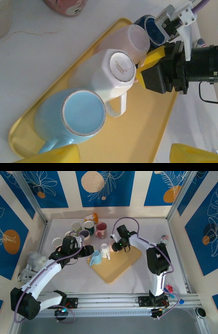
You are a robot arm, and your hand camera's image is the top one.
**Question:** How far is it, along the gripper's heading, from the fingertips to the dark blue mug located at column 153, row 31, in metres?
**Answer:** Around 0.301 m

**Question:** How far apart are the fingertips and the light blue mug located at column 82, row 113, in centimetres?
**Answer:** Around 10.3 cm

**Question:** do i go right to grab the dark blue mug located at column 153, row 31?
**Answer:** Yes

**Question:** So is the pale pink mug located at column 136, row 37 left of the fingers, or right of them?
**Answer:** Right

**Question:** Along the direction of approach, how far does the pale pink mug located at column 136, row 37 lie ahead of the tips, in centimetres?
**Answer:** Around 21.8 cm

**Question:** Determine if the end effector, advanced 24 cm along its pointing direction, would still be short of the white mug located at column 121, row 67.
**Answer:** No

